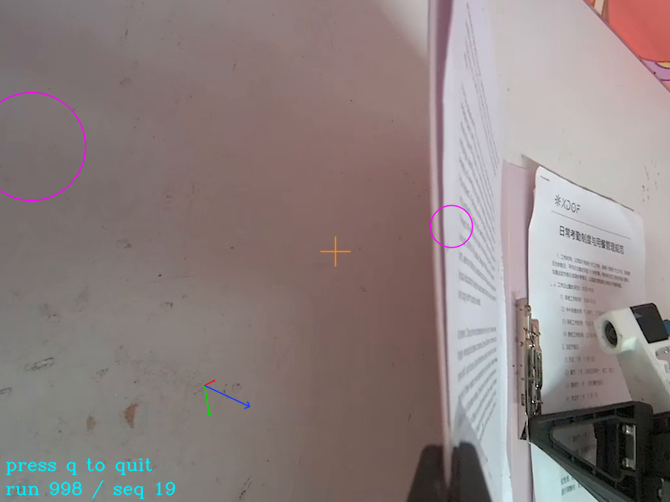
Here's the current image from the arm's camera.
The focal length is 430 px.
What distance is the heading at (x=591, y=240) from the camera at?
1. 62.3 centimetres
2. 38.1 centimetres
2
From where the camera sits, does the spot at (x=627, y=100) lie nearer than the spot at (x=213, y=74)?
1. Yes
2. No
2
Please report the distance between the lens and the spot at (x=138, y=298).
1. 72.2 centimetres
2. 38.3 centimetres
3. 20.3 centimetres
3
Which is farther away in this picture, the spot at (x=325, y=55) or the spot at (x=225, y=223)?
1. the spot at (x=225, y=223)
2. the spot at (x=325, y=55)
2
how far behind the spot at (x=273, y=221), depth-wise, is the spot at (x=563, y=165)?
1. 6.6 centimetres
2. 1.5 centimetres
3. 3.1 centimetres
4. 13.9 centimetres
4
